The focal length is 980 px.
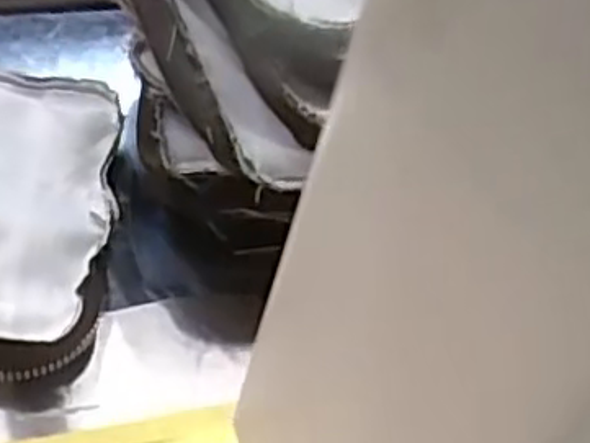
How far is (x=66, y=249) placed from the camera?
1.017ft

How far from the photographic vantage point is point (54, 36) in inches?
16.45

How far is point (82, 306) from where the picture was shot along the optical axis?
0.963ft

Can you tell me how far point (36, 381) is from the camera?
0.29 m

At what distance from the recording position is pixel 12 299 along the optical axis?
0.30m

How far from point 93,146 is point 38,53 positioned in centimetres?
8.2

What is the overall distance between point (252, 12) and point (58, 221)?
93 mm

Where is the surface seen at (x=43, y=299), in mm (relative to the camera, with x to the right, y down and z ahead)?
(-78, 24, 298)

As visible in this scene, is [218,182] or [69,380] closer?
[69,380]

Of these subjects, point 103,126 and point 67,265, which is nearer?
point 67,265

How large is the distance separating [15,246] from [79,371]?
0.04 metres

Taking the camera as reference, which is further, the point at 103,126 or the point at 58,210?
the point at 103,126

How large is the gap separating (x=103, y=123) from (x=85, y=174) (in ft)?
0.09

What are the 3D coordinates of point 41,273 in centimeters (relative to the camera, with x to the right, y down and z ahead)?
(-8.0, 1.7, 30.3)

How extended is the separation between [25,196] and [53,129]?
0.130 feet

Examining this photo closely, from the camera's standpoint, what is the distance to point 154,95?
35.4 cm

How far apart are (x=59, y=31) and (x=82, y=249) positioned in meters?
0.15

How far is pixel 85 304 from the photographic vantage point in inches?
11.60

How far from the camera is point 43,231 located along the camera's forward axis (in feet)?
1.03

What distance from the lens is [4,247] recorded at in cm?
30.5

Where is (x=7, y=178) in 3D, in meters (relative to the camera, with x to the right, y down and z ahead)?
(-0.099, -0.015, 0.331)
